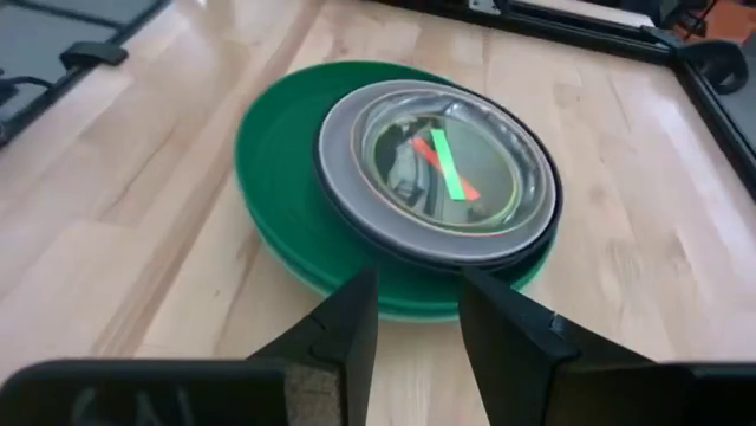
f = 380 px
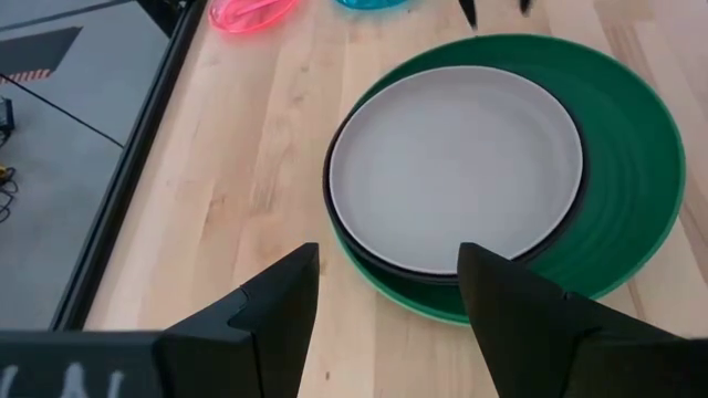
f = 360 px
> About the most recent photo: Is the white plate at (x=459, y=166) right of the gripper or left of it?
right
